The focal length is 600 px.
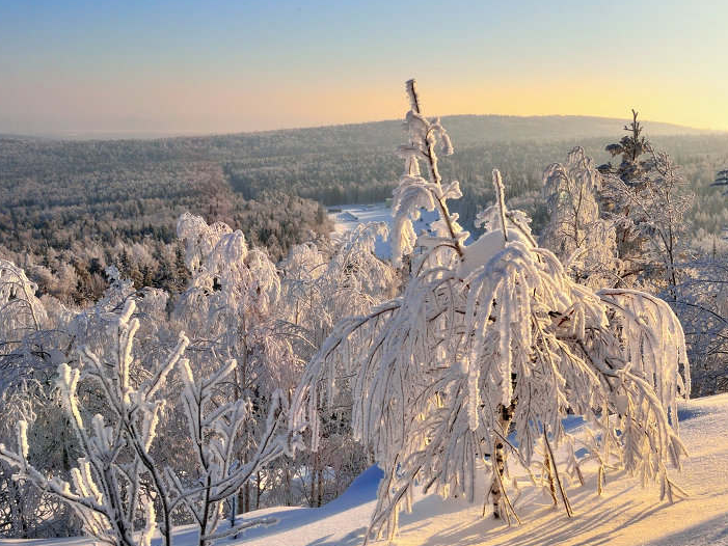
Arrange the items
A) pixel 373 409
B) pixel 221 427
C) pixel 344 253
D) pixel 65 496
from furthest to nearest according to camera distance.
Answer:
1. pixel 344 253
2. pixel 373 409
3. pixel 221 427
4. pixel 65 496

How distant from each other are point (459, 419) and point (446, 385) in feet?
0.76

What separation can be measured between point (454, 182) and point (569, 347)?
4.57 feet

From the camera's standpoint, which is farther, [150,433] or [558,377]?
[558,377]

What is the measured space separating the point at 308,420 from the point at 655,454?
234 centimetres

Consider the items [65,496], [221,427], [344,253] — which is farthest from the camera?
[344,253]

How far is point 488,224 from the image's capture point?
5571 mm

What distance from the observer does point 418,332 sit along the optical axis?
386cm

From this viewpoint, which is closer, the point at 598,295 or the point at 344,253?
the point at 598,295

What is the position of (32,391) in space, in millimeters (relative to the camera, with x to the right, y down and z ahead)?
(-5801, 2088, 11641)

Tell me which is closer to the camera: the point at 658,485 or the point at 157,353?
the point at 658,485

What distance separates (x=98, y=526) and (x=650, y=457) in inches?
126

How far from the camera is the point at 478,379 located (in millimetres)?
3347

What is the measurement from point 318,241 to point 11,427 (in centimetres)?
1204

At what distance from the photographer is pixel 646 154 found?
61.3 feet

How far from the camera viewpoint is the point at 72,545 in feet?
20.6

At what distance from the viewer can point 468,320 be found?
10.6ft

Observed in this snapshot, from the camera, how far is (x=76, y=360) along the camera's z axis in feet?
37.2

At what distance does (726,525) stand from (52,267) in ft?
172

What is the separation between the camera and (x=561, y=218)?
15.7m

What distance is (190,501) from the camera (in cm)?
332

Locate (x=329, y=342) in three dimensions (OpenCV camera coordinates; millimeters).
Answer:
(-210, 458, 4127)

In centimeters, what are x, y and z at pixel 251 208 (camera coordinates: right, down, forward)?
(-1244, -748, 7065)
